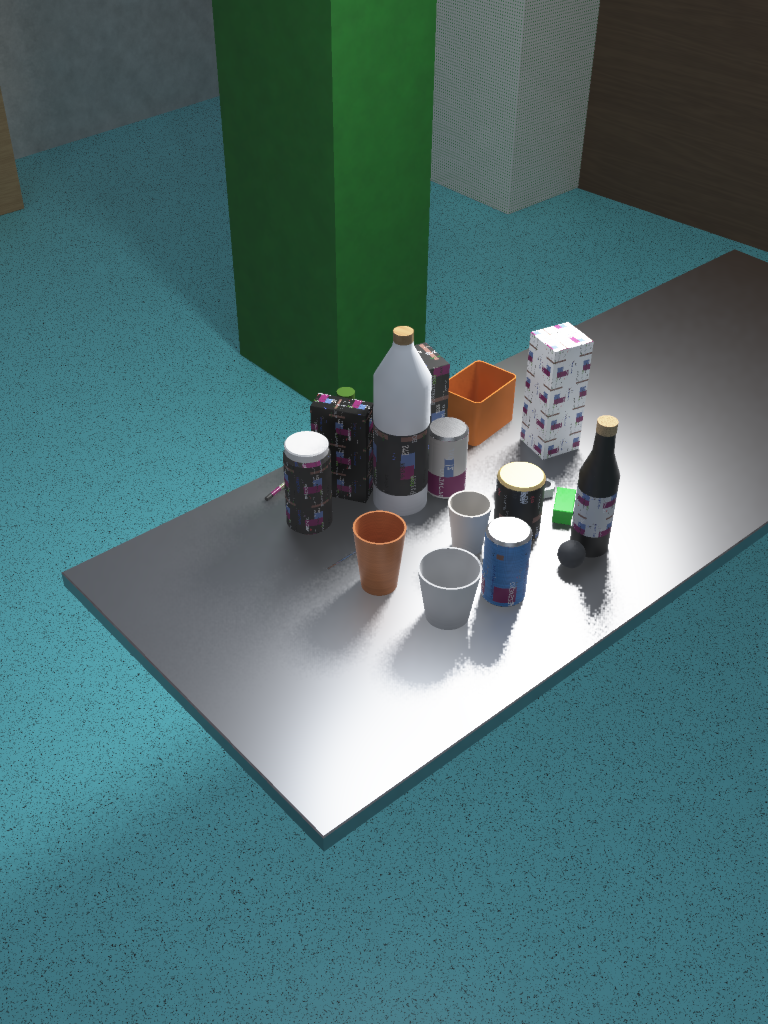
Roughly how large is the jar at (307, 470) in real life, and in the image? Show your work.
Real span ≈ 16.3 cm
Edges: (306, 431), (309, 534)
Span in pixels = √((309 − 306)² + (534 − 431)²) = 103 px
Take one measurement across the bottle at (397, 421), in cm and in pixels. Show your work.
Real span ≈ 8.5 cm
Edges: (373, 421), (429, 421)
Span in pixels = 429 − 373 = 56 px
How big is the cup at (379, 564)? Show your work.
Real span ≈ 12.3 cm
Edges: (379, 511), (379, 595)
Span in pixels = 595 − 511 = 84 px
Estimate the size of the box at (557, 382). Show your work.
Real span ≈ 22.6 cm
Edges: (550, 456), (563, 323)
Span in pixels = √((563 − 550)² + (456 − 323)²) = 134 px
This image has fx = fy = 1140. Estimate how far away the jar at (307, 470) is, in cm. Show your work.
Distance from the camera = focal length × real span / span in pixels = 1140 × 16.3 / 103 = 180.4 cm
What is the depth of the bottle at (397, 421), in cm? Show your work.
Distance from the camera = focal length × real span / span in pixels = 1140 × 8.5 / 56 = 173.0 cm
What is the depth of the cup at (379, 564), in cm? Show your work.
Distance from the camera = focal length × real span / span in pixels = 1140 × 12.3 / 84 = 166.9 cm
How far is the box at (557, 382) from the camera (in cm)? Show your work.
Distance from the camera = focal length × real span / span in pixels = 1140 × 22.6 / 134 = 192.3 cm
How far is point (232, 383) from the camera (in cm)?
352.0
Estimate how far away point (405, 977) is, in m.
2.00
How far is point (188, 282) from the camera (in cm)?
404.5
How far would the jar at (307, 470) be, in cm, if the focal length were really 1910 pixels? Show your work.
Distance from the camera = focal length × real span / span in pixels = 1910 × 16.3 / 103 = 302.3 cm
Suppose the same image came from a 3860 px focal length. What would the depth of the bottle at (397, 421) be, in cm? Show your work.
Distance from the camera = focal length × real span / span in pixels = 3860 × 8.5 / 56 = 585.9 cm
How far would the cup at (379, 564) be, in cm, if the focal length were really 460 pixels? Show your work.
Distance from the camera = focal length × real span / span in pixels = 460 × 12.3 / 84 = 67.4 cm
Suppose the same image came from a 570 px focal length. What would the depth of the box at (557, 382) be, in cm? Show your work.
Distance from the camera = focal length × real span / span in pixels = 570 × 22.6 / 134 = 96.1 cm
